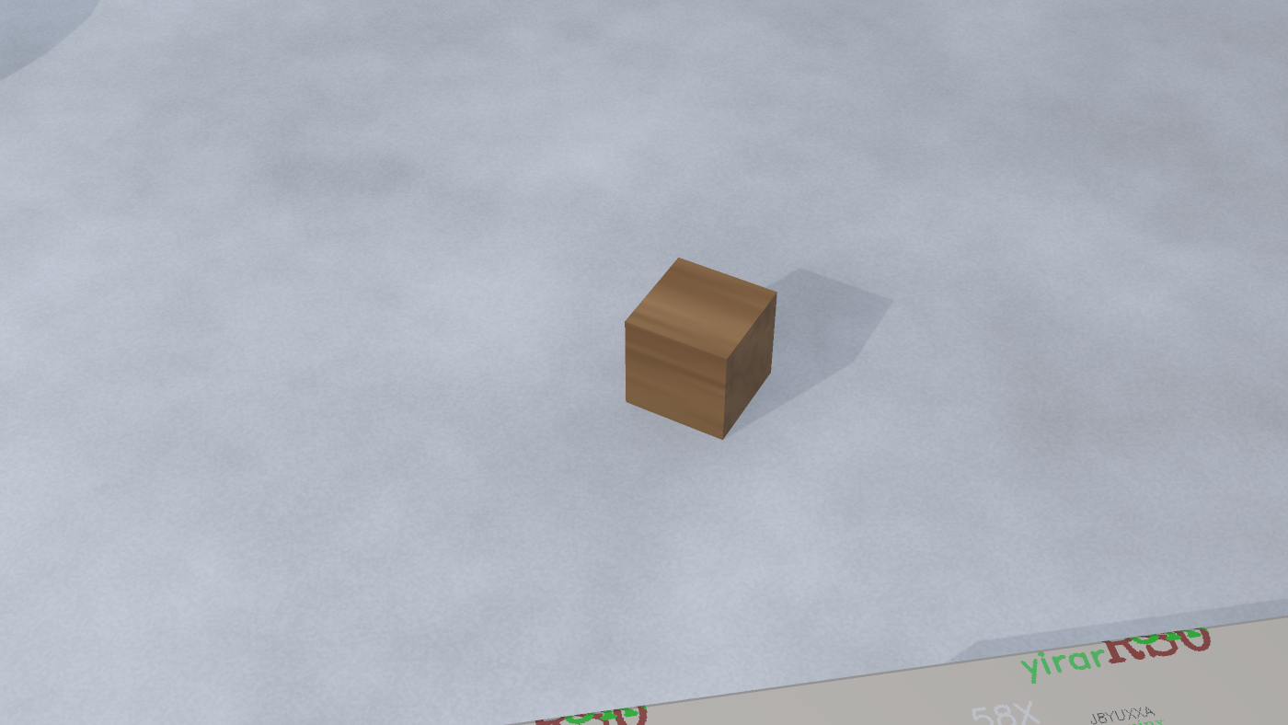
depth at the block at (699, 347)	29.4cm
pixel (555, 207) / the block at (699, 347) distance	8.1cm
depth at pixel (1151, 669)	16.0cm
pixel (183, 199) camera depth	36.3cm
